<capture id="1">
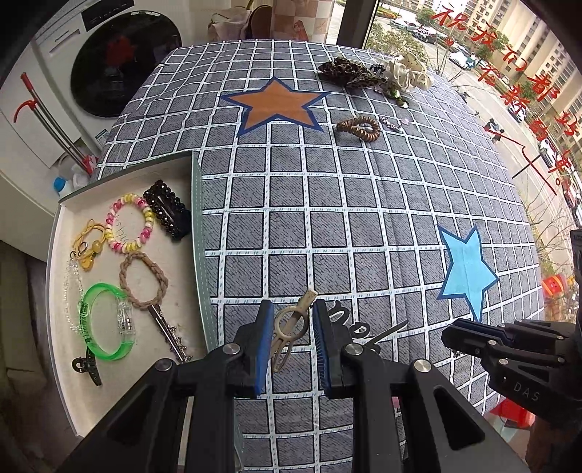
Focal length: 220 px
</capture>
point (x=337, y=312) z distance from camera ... 19.3 centimetres
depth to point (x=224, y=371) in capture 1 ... 6.7 centimetres
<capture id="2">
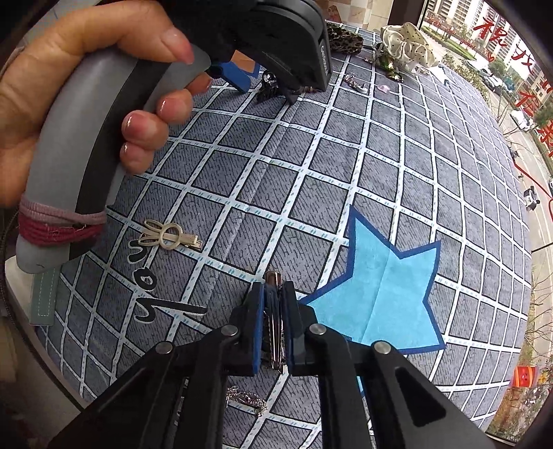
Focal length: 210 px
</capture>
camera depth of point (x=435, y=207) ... 13.7 centimetres
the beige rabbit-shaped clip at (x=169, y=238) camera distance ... 13.5 centimetres
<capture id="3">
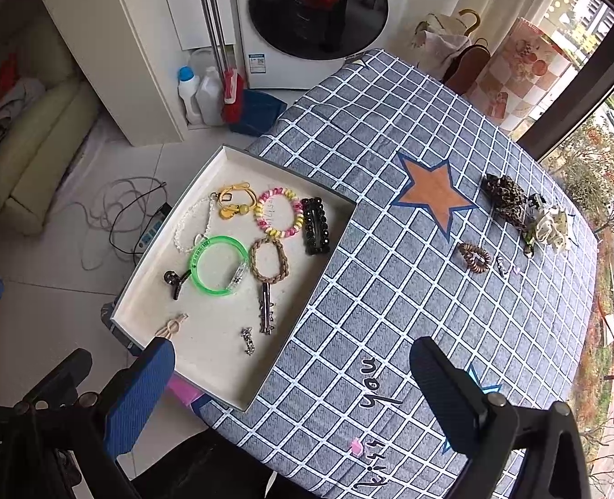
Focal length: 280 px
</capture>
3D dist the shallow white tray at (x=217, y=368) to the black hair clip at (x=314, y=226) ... 22.4 centimetres
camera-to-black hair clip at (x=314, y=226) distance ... 37.1 centimetres
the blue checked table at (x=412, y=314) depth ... 35.3 centimetres
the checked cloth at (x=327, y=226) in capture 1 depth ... 21.8 centimetres
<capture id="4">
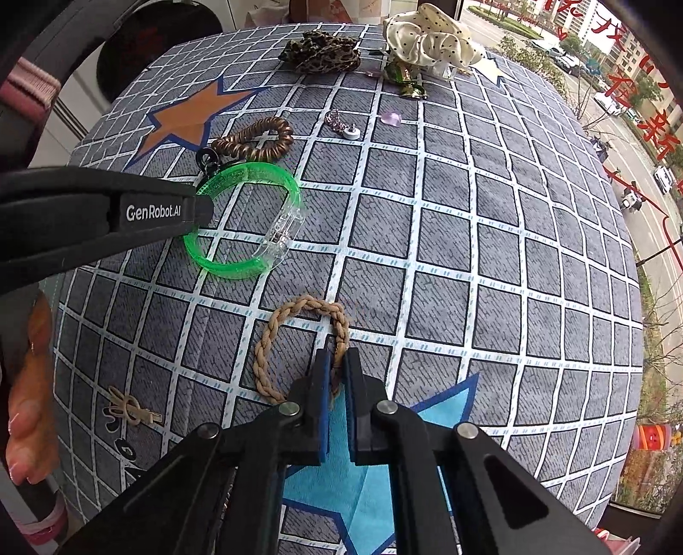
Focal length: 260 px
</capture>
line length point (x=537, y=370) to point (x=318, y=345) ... 13.7 centimetres
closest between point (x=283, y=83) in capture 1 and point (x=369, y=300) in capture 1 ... point (x=369, y=300) in capture 1
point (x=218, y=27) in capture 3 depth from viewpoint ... 67.3 centimetres
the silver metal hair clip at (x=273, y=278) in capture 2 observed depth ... 12.5 centimetres
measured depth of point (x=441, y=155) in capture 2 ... 15.3 centimetres
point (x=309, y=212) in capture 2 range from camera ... 13.8 centimetres
